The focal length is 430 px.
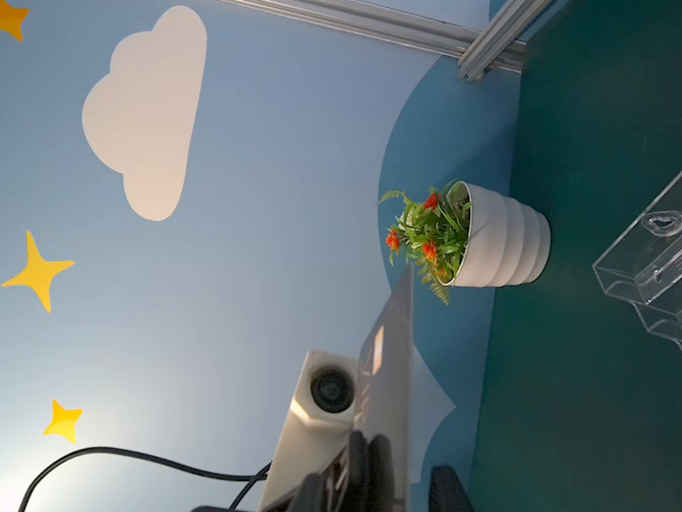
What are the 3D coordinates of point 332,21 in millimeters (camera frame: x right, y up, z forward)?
(-11, 336, 662)

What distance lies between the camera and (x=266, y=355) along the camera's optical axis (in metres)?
0.656

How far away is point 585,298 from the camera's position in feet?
1.429

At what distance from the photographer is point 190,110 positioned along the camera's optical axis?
0.656 m

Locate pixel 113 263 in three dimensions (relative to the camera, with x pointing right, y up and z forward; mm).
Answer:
(-336, -11, 644)

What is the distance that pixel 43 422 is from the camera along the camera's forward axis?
635mm

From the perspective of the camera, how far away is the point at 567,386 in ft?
1.449

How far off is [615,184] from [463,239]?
0.160 m

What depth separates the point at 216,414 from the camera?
2.131ft

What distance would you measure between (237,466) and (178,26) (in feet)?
2.048

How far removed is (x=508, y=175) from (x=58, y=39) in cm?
70.7

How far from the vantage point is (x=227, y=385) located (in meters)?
0.651

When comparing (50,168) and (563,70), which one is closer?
(563,70)

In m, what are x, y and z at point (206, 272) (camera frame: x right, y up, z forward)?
(-0.202, -0.023, 0.653)

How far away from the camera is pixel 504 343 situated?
58.7cm

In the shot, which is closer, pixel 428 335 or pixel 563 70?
pixel 563 70

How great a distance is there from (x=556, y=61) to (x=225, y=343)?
1.945 feet

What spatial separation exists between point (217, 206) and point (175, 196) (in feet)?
0.208

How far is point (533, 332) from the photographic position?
52.1cm

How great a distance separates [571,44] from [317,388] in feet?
1.796

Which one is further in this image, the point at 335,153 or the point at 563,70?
the point at 335,153
